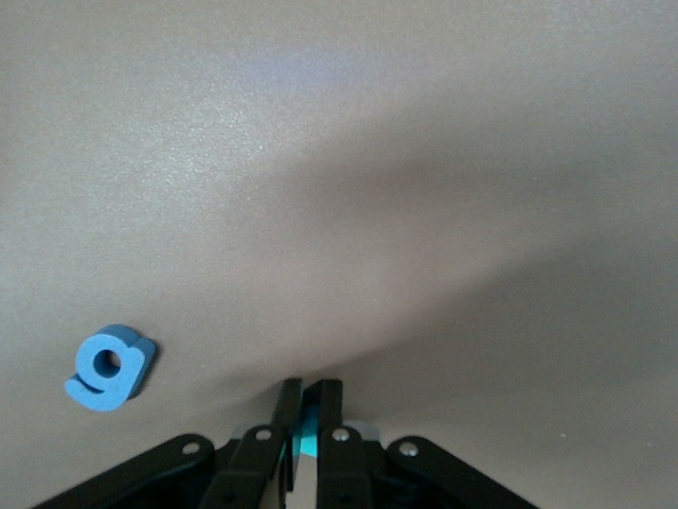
> So how far away from us is the spot at (646,292) in this picture? Measure in mm. Reply in plain English.
Estimated at 144 mm.
> So how far away from us is the spot at (445,249) in this picture? Measure in mm. Reply in plain English.
Estimated at 143 mm.
> So how far away from us is the spot at (392,484) in this picture? Measure in mm. Reply in plain English.
Estimated at 106 mm.
> So how far away from us is the spot at (11,157) in this picture? Measure in mm. Reply in plain English.
Estimated at 143 mm.
> So how far away from us is the spot at (117,322) in this picture? Measure in mm. Reply in plain English.
Estimated at 155 mm.
